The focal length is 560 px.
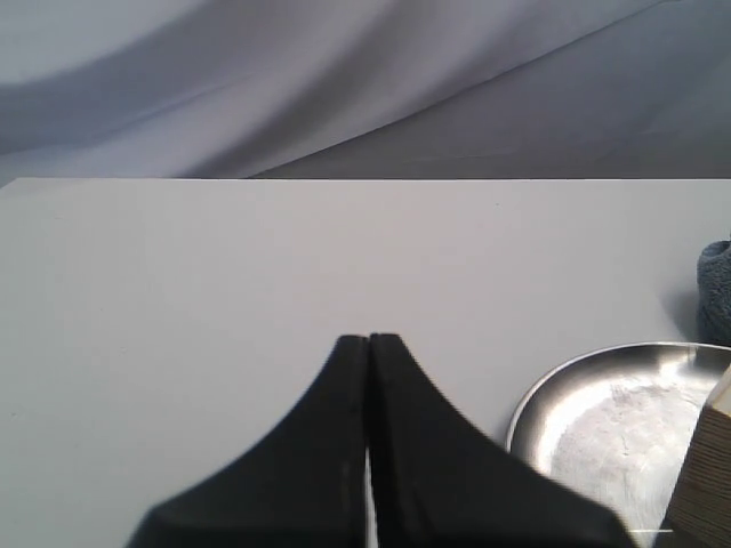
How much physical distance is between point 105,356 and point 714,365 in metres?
0.43

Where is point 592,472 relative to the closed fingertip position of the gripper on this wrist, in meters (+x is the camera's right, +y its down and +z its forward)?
(0.127, 0.094, 0.199)

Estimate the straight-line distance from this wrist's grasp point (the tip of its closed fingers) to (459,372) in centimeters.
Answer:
28.7

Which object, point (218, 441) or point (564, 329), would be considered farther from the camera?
point (564, 329)

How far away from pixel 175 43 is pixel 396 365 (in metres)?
1.07

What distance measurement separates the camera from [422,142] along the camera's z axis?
116.7 cm

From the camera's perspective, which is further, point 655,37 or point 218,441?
point 655,37

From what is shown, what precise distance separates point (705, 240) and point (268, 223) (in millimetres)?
431

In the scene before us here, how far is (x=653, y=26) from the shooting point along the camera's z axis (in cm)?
104.6

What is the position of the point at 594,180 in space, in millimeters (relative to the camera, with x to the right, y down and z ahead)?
(271, -79, 664)

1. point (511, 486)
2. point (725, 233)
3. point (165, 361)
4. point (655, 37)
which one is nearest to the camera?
point (511, 486)

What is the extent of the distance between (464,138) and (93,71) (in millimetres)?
727

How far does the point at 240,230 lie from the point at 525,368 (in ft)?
1.09

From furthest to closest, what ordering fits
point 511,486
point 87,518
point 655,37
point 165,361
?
1. point 655,37
2. point 165,361
3. point 87,518
4. point 511,486

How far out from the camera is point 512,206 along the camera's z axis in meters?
0.62

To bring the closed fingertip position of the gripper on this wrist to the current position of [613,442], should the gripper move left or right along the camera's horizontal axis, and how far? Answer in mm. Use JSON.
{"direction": "right", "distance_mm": 146}

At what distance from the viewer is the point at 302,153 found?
1.17 meters

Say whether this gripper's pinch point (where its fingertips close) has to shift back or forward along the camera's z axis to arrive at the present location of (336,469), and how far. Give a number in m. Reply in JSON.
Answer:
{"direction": "back", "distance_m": 0.053}

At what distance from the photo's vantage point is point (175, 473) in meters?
0.33

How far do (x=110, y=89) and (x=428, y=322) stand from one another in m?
0.90

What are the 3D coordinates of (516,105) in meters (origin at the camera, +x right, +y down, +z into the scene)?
(0.308, -0.286, 1.131)

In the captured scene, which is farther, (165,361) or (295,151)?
(295,151)

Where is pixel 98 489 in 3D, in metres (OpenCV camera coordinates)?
(-0.151, 0.138, 0.325)

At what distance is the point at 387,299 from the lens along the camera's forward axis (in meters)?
0.47

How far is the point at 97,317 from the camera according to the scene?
46.9 centimetres

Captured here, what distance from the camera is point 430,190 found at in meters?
0.67

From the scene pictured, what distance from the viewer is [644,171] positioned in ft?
4.00
